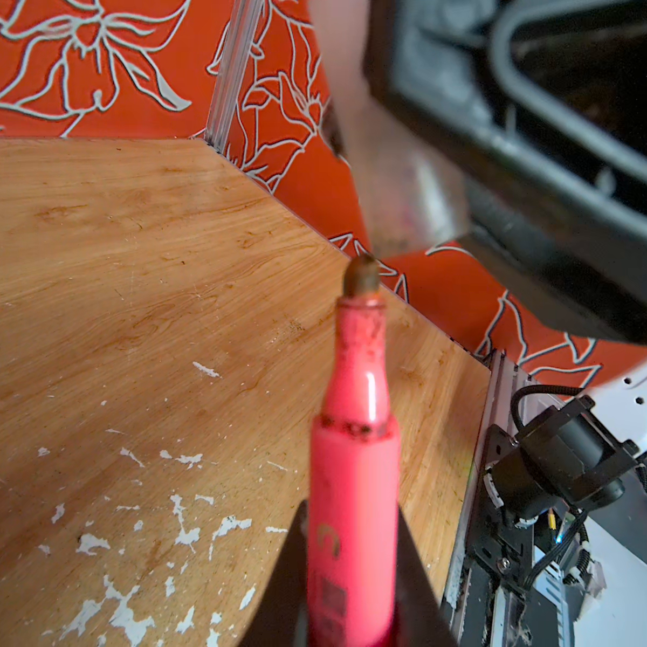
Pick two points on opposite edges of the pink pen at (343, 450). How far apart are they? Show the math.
Real size: about 1.4 cm
Edge pixels: (310, 449), (400, 452)
Apparent size = sqrt((400 - 310)^2 + (452 - 449)^2) = 90 px
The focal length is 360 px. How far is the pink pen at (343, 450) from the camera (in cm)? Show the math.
Depth = focal length * real size / apparent size = 360 * 1.4 / 90 = 5.6 cm
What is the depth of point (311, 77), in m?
0.681
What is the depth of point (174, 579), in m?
0.242
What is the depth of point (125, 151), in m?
0.580
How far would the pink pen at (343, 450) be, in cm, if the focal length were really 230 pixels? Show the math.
Depth = focal length * real size / apparent size = 230 * 1.4 / 90 = 3.6 cm
